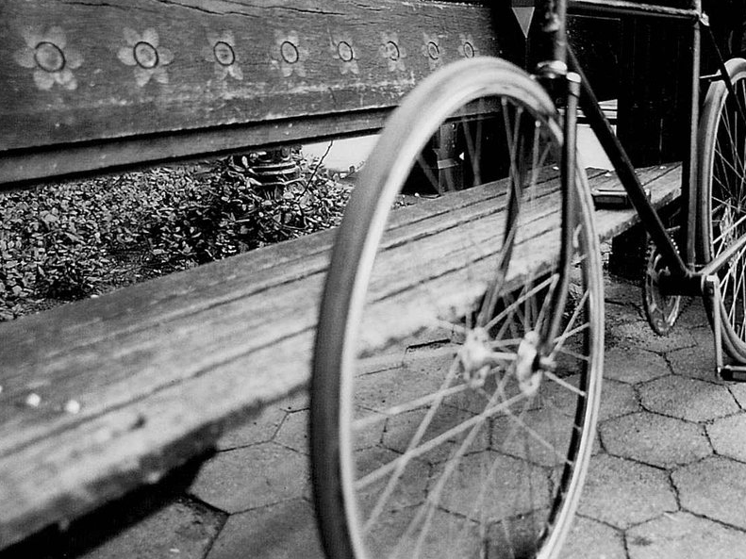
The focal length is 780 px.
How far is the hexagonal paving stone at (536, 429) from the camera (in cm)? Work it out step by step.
Edges: (488, 427), (573, 427)
True size ~ 24.6 cm
Size in the image = 573 - 488 = 85 px
Distance from the camera = focal length * true size / size in the image = 780 * 24.6 / 85 = 225.7 cm
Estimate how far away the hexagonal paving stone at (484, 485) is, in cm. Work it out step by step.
Edges: (430, 478), (553, 493)
True size ~ 31.7 cm
Size in the image = sqrt((553 - 430)**2 + (493 - 478)**2) = 124 px
Distance from the camera = focal length * true size / size in the image = 780 * 31.7 / 124 = 199.4 cm
